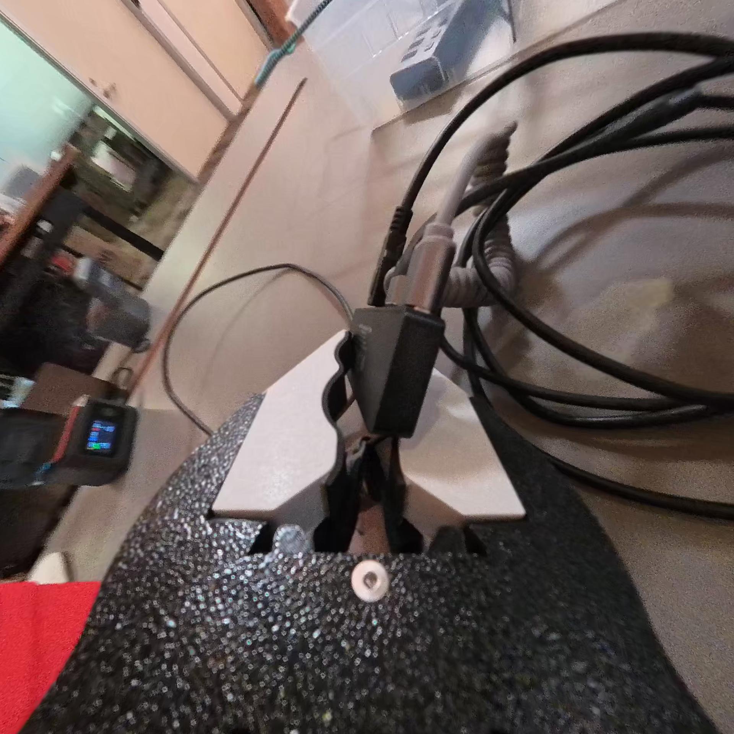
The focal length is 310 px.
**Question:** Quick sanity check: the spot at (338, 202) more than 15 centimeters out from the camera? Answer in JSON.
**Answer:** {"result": true}

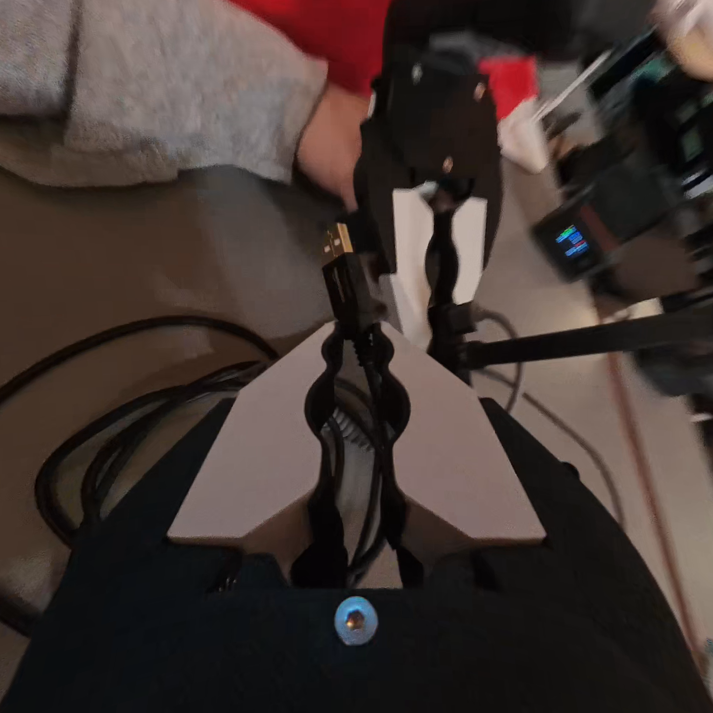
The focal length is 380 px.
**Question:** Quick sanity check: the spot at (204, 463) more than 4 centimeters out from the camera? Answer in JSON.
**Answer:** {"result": true}

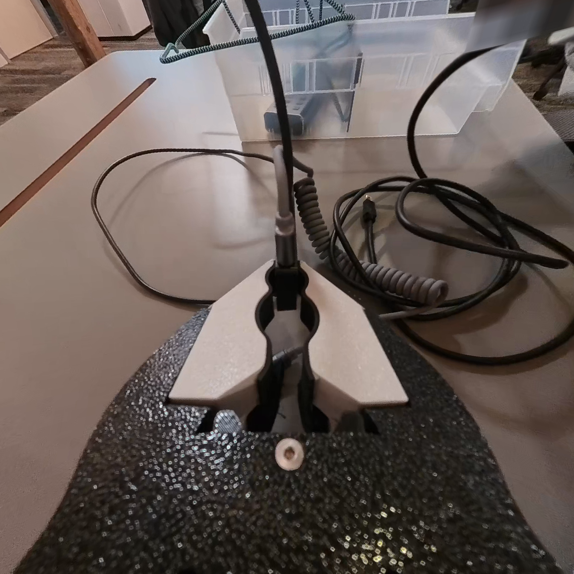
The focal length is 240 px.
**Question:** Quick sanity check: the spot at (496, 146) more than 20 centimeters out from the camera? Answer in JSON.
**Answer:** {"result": true}

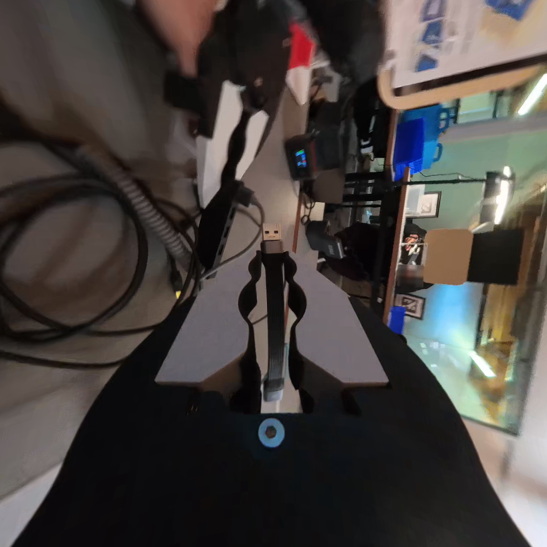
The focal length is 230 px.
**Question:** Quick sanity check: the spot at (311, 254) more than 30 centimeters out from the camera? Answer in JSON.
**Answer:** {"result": true}

